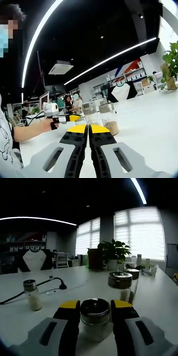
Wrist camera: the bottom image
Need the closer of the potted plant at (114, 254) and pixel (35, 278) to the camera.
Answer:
It looks like pixel (35, 278) is nearer.
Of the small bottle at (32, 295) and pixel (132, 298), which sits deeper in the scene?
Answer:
pixel (132, 298)
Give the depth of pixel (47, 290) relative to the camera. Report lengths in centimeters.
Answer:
32.5cm or so.
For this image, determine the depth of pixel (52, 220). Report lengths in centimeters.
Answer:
Close to 283.3cm.
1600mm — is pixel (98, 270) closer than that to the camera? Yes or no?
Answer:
yes
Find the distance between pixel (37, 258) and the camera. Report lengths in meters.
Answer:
0.805m or so.
